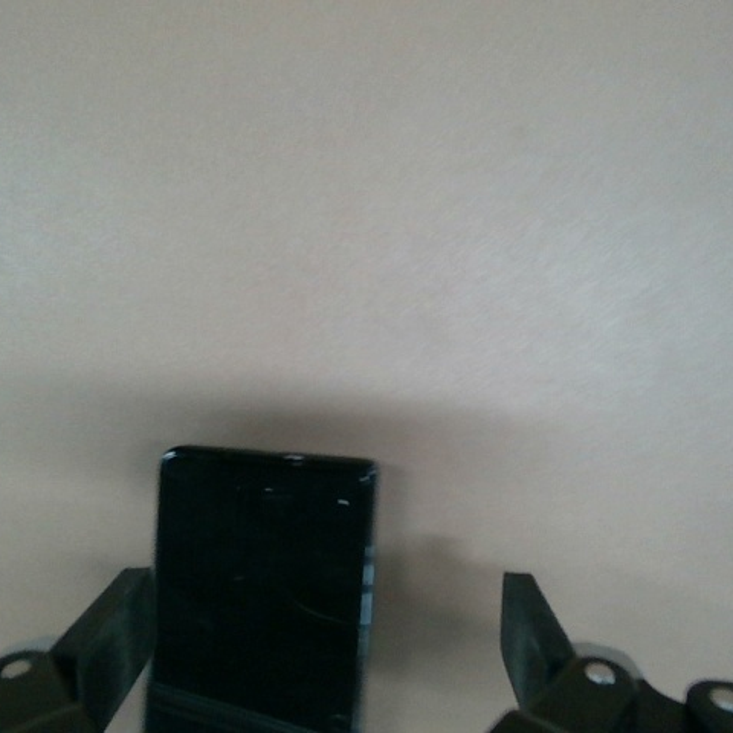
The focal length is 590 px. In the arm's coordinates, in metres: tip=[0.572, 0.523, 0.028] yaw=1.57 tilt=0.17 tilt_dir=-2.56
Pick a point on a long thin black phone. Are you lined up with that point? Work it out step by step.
Long thin black phone: at (261, 588)
Spot straight below the gripper: (338, 571)
Error right in the picture ≈ -0.024 m
Error up in the picture ≈ -0.006 m
Picture right, in the arm's axes = (cos(yaw), sin(yaw)) = (cos(1.57), sin(1.57)) = (0.001, 1.000)
Picture up, in the arm's axes = (-sin(yaw), cos(yaw)) = (-1.000, 0.001)
Move = error right × picture right + error up × picture up = -0.024 × (0.001, 1.000) + (-0.006) × (-1.000, 0.001) = (0.006, -0.024) m
New position = tip + move = (0.572, 0.523) + (0.006, -0.024) = (0.578, 0.499) m
Distance to move = √(0.006² + (-0.024)²) = 0.025 m
Lined up (within 0.02 m)? 0.025 ≥ 0.02, so no
